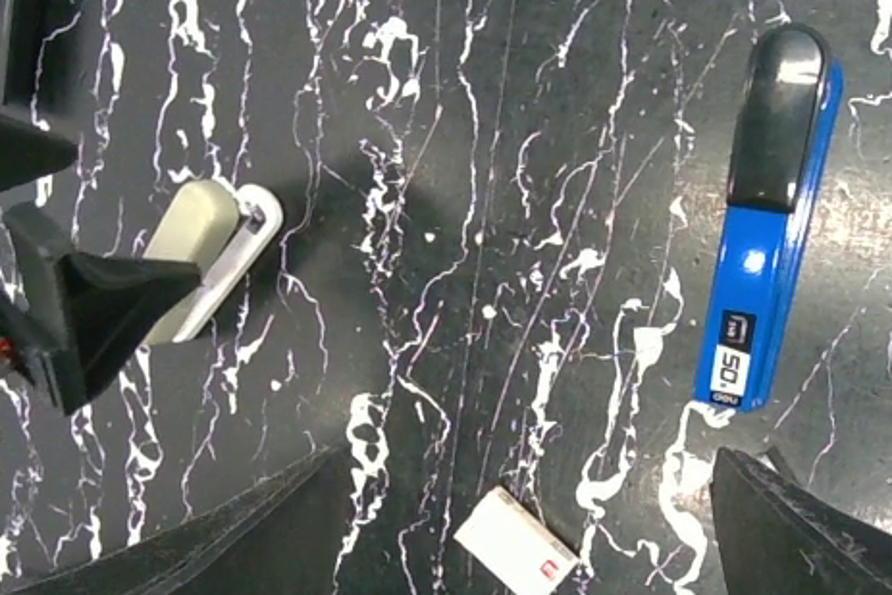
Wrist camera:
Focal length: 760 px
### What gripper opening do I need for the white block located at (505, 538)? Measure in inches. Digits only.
1.3

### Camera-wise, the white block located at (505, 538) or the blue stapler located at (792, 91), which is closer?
blue stapler

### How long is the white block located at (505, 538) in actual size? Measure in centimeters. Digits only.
5.4

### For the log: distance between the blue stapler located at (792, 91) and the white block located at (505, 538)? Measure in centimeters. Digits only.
23.0

